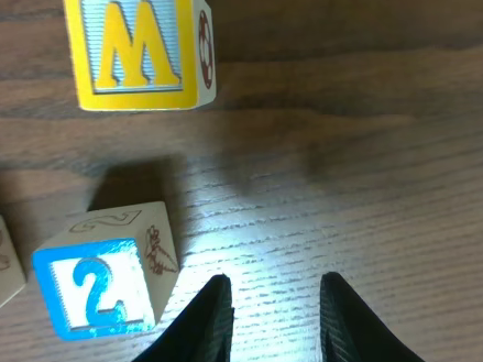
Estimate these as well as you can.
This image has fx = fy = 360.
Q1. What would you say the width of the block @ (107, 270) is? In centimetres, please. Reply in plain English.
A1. 4.1 cm or so.

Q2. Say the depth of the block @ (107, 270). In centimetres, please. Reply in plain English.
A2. Looks like 9.9 cm.

